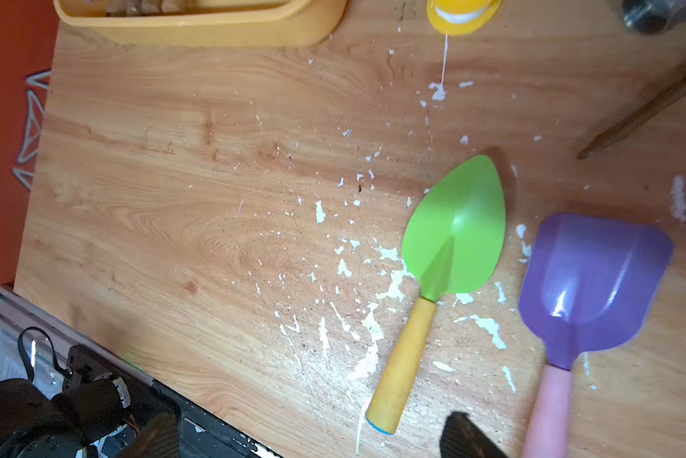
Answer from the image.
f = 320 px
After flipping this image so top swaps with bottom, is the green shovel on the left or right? Right.
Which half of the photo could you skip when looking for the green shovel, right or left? Left.
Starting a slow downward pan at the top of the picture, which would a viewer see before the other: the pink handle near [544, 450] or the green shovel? The green shovel.
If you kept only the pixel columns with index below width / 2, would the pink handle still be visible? No.
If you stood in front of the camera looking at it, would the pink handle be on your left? Yes.
